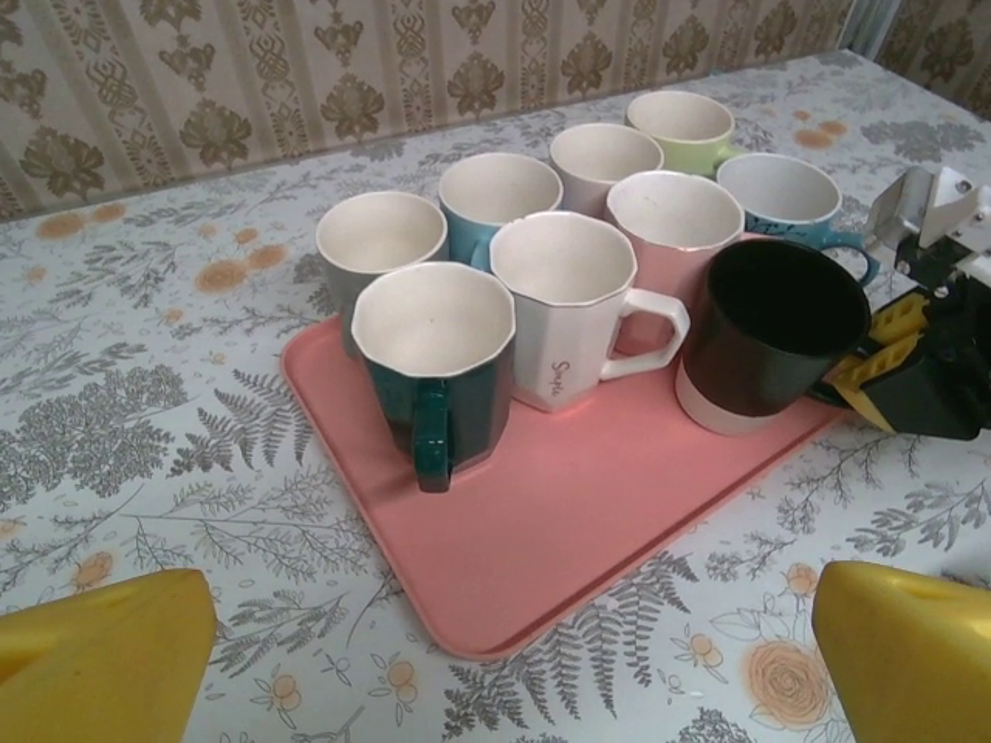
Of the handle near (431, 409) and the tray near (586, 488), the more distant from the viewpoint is the tray.
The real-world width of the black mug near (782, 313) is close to 11.9 cm.
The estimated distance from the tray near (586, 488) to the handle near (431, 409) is 13.1 cm.
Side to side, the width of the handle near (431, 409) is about 1.7 cm.
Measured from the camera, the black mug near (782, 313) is 37.1 cm away.
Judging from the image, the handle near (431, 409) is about 5.4 cm long.
